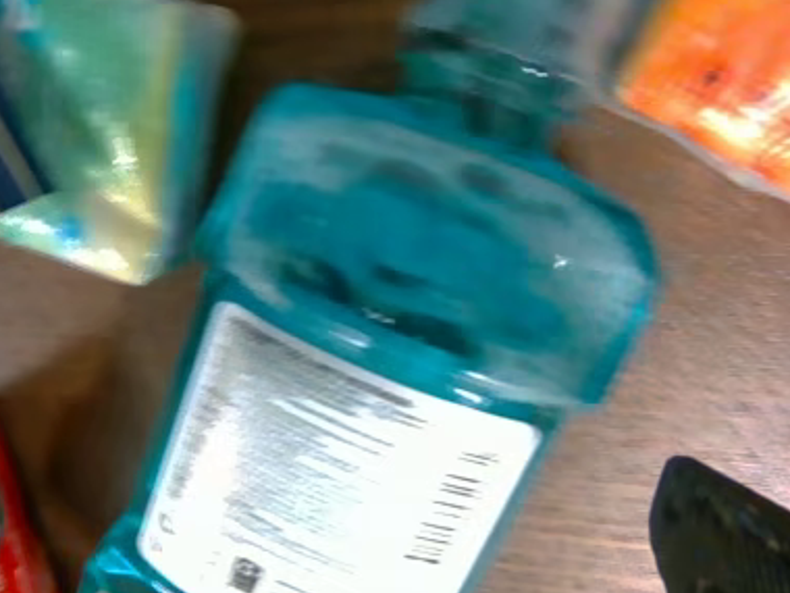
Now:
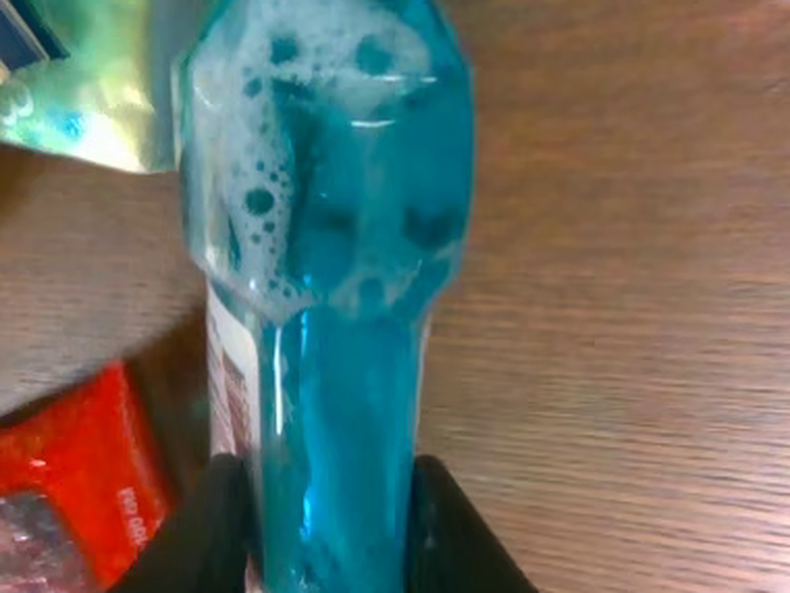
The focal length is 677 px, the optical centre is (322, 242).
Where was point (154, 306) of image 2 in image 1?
[27, 347]
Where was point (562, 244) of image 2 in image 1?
hidden
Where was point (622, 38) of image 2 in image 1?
hidden
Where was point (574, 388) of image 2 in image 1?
hidden
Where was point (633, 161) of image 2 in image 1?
hidden
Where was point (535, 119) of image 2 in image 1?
hidden
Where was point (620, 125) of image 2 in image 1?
hidden
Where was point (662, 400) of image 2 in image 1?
hidden
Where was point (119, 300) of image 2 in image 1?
out of view
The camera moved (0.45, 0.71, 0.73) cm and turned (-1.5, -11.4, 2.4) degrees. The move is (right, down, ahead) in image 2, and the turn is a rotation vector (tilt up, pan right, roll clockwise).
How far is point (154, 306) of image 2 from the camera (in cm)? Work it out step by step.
Same point in image 1: (27, 347)
Lens distortion: small
With the camera's turn undone = (27, 347) rotated by (1.5, 11.4, -2.4) degrees = (181, 332)
Shift in x = 181 - 154 = 27 px
Pixels from centre = 181 - 322 = -141 px
Depth = (focal length * move right - pixels from centre * move ahead) / shift = (677 * 0.45 - (-141) * 0.73) / 27 = (304.65 - (-102.93)) / 27 = 407.58 / 27 = 15.1 cm
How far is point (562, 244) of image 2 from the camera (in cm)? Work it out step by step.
Same point in image 1: hidden, so can't triangulate
Depth by eye ~ 12.4 cm
